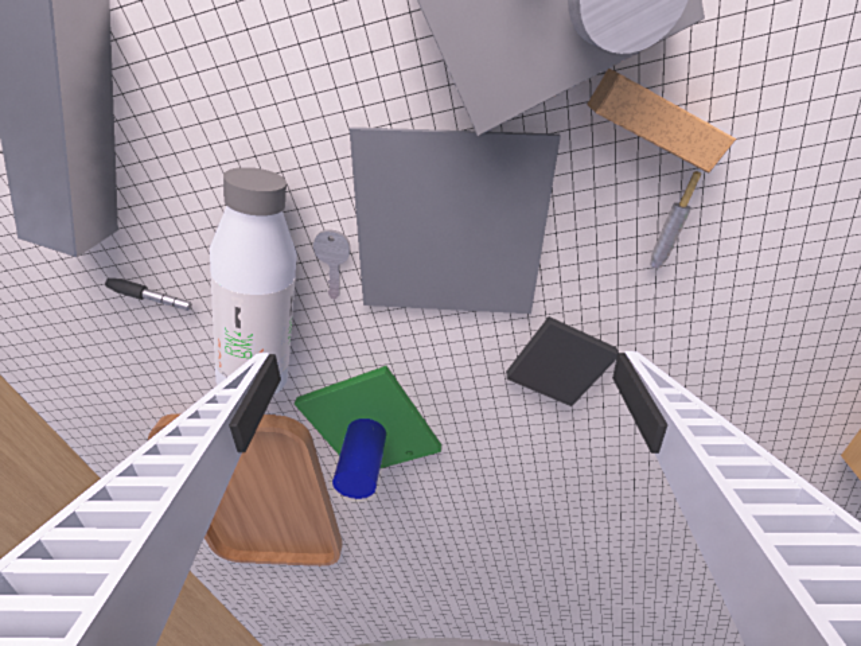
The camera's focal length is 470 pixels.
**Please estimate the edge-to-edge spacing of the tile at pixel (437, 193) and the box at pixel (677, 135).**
17 millimetres.

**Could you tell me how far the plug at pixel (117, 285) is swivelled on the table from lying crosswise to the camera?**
18 deg.

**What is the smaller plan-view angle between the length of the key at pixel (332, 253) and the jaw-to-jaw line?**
83 deg.

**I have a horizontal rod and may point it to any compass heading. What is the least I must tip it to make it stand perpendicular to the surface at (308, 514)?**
90 deg.

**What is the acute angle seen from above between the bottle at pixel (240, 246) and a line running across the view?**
77 deg.

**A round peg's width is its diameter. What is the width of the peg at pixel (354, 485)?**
30 millimetres.

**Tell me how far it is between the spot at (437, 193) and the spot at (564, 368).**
142 millimetres.

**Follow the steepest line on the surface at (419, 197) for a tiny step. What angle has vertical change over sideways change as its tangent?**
0 deg.

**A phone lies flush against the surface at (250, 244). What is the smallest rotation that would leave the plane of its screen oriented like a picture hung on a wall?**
66 deg.

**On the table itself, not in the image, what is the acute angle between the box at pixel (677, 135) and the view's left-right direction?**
24 deg.

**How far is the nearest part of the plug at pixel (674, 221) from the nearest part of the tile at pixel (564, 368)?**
59 millimetres.

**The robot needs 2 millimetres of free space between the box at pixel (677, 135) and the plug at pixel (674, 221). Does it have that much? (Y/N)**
Y.

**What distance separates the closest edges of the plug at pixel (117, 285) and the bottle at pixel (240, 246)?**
28 millimetres.

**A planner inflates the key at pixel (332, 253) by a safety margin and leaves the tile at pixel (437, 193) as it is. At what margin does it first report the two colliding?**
6 millimetres.

